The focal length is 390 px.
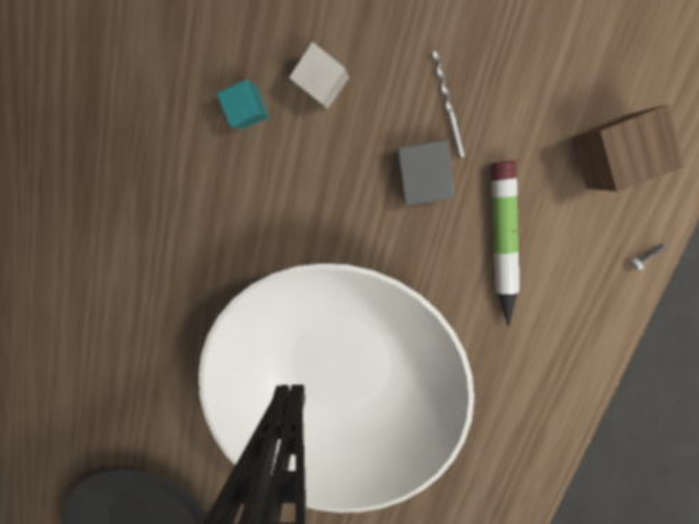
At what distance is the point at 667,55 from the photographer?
0.244m

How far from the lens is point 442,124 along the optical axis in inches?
10.50

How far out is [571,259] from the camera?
27.8 cm

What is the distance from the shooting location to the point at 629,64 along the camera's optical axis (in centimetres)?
24.7

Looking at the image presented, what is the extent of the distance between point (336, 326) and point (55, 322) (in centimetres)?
24.6

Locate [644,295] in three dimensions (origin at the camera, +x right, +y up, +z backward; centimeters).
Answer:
(21.5, -2.5, -27.8)

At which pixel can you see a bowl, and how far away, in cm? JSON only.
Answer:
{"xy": [352, 376], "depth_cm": 31.3}

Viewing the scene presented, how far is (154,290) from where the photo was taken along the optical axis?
0.318m

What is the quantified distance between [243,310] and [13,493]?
346mm

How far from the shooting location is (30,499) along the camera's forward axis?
385 mm

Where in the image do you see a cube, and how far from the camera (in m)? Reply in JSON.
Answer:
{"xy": [242, 105], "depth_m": 0.256}

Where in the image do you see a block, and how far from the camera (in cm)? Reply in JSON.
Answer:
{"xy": [425, 173], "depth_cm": 25.7}

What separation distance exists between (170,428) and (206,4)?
34.3cm

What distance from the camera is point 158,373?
33.6cm

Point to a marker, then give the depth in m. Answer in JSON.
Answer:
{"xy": [506, 233], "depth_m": 0.263}

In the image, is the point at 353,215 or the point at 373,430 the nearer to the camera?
the point at 353,215

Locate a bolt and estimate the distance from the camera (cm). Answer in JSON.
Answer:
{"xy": [646, 257], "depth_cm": 26.6}

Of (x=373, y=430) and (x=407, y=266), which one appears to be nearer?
(x=407, y=266)

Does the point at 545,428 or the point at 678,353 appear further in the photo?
the point at 678,353

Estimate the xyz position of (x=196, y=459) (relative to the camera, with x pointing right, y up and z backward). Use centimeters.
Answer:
(-14.0, -18.1, -35.3)

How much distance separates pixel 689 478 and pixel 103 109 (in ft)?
2.659

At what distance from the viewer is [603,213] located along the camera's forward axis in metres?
0.269
